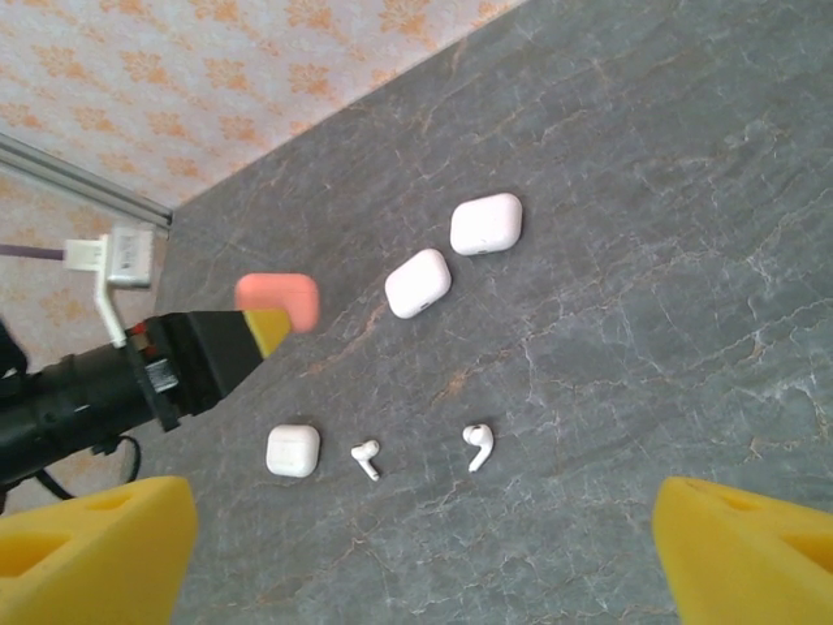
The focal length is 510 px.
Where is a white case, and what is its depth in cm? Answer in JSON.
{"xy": [421, 280], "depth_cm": 41.1}
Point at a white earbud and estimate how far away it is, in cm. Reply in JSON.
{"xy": [475, 435], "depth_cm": 34.9}
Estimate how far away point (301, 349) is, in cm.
51.3
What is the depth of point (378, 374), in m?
0.44
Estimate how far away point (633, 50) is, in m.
0.38
